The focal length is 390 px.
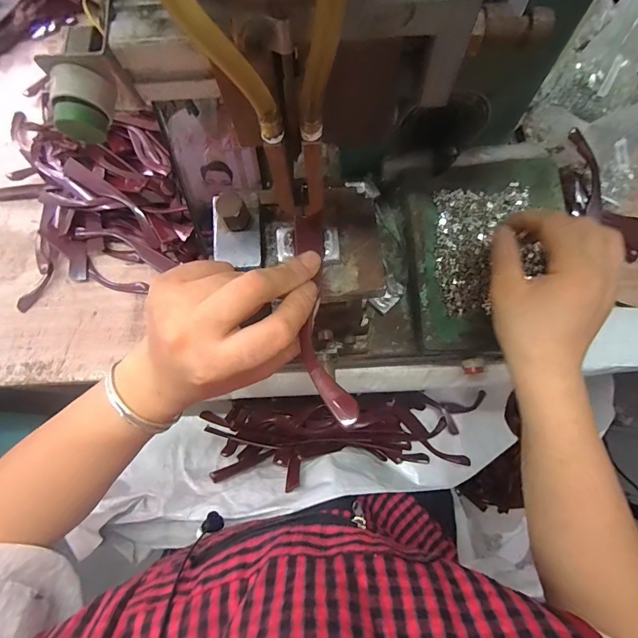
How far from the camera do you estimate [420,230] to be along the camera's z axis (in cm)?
40.0

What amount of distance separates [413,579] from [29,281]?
537 mm

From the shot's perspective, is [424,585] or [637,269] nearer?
[424,585]

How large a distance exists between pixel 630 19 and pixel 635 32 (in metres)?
0.097

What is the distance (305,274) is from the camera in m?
0.239

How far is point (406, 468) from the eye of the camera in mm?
578

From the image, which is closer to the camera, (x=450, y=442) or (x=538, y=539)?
(x=538, y=539)

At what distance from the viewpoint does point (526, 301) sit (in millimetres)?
292

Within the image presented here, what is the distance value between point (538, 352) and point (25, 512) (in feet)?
1.303

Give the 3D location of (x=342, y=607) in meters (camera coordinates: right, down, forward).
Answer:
(0.012, 0.151, 0.205)

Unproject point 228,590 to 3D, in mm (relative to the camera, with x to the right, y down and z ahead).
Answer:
(-57, 170, 245)

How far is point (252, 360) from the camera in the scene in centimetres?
20.4

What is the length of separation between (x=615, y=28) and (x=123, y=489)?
32.68 inches

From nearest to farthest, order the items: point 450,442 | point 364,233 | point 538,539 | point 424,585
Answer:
point 424,585
point 364,233
point 538,539
point 450,442

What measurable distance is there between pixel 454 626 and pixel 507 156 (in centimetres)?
42.0

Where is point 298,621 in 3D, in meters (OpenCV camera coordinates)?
(-0.010, 0.152, 0.196)

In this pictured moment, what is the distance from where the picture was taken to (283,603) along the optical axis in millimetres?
211

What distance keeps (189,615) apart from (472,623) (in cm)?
16.2

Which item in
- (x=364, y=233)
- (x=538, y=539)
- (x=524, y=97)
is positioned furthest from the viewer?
(x=524, y=97)

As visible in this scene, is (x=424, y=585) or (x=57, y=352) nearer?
(x=424, y=585)

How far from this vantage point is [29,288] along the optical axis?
0.491 meters

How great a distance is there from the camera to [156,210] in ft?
1.565

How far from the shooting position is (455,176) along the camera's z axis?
0.422 metres
